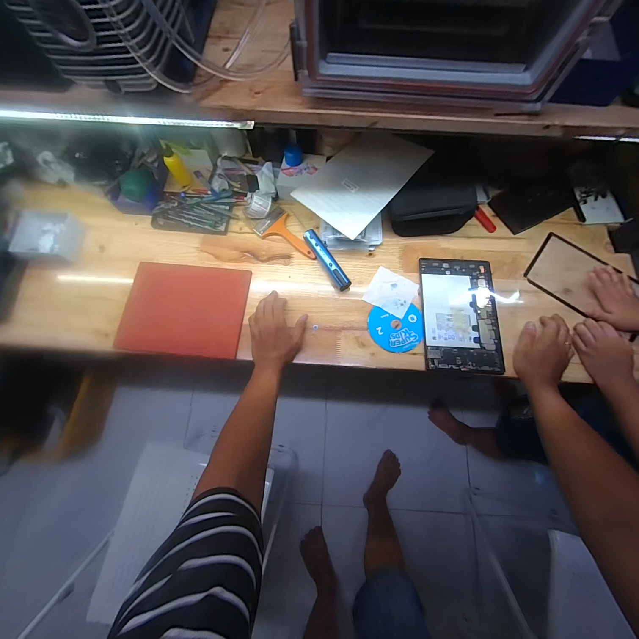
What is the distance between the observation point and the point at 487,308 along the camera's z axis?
560 millimetres

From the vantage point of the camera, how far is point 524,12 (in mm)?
262

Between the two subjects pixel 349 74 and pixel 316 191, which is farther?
pixel 316 191

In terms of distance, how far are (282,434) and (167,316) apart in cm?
75.5

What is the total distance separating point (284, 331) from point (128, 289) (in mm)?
361

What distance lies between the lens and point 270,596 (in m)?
0.967

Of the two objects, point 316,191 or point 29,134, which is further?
point 29,134

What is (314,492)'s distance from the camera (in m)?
1.060

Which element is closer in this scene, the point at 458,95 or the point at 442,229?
the point at 458,95

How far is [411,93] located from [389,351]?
1.323 ft

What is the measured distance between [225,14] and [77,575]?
1.122m

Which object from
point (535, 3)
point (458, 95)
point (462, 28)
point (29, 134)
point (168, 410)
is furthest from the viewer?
point (168, 410)

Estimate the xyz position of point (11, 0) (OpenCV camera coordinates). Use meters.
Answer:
(-0.264, -0.273, 0.230)

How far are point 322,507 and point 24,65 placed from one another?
1301mm

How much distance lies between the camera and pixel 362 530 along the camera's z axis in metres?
0.941

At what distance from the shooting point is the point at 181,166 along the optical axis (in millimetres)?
625

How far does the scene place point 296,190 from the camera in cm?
57.0

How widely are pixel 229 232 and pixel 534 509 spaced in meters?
1.286

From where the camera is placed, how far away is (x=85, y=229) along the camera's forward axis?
2.017 feet

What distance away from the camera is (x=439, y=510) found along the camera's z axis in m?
0.983

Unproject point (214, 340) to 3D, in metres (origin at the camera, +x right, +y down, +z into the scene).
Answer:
(-0.215, 0.044, 0.549)

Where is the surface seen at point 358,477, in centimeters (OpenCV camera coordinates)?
(15.8, 63.8, 108.6)

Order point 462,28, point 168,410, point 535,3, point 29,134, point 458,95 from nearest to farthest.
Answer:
1. point 535,3
2. point 462,28
3. point 458,95
4. point 29,134
5. point 168,410
